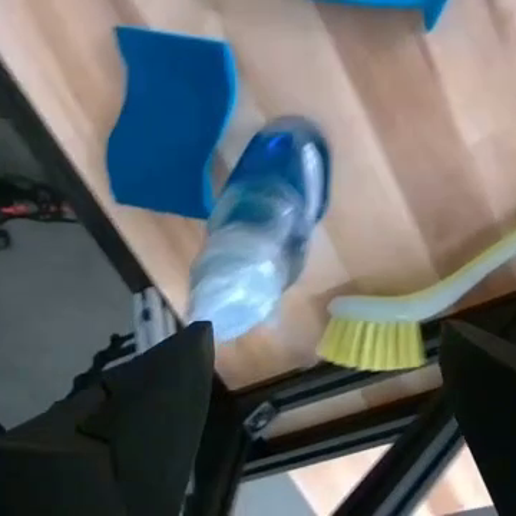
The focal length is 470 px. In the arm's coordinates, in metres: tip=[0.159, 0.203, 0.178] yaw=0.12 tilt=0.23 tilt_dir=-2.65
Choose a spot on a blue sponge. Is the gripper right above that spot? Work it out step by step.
Blue sponge: pixel (181, 95)
Spot straight below the gripper: (375, 156)
Error right in the image ≈ -0.114 m
Error up in the image ≈ 0.035 m
Image right, in the arm's axes = (cos(yaw), sin(yaw)) = (cos(0.12), sin(0.12)) = (0.993, 0.120)
Image up, in the arm's axes = (-sin(yaw), cos(yaw)) = (-0.120, 0.993)
Move = error right × image right + error up × image up = -0.114 × (0.993, 0.120) + 0.035 × (-0.120, 0.993) = (-0.117, 0.021) m
New position = tip + move = (0.159, 0.203) + (-0.117, 0.021) = (0.042, 0.224) m
Distance to move = √((-0.117)² + 0.021²) = 0.119 m
Lined up (within 0.02 m)? 0.119 ≥ 0.02, so no
